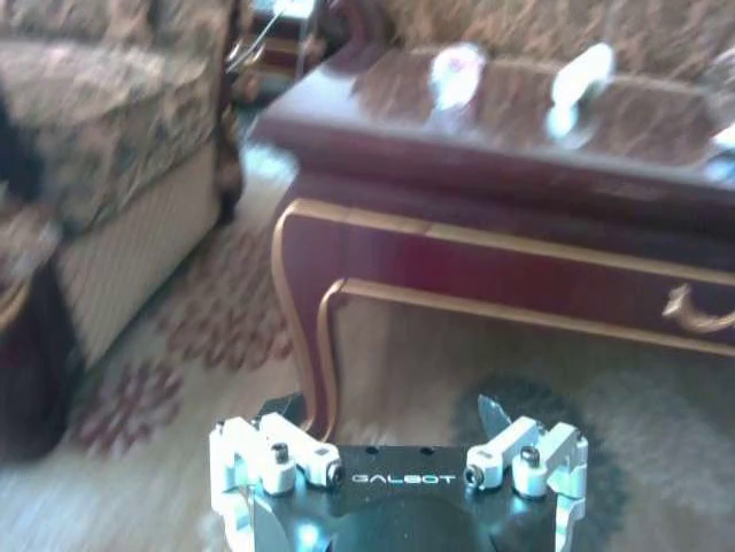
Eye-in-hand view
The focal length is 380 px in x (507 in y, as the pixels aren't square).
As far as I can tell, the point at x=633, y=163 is 49.6 cm from the camera.
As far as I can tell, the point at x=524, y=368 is 101.3 cm from the camera.
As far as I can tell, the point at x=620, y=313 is 57.8 cm from the camera.
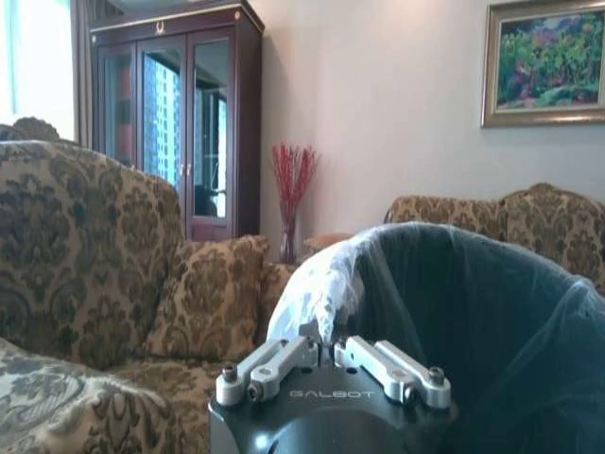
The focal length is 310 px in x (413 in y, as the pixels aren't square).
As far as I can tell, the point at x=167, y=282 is 123.3 cm from the camera.
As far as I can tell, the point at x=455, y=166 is 234.4 cm from the camera.
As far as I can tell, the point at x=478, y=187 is 229.9 cm from the camera.
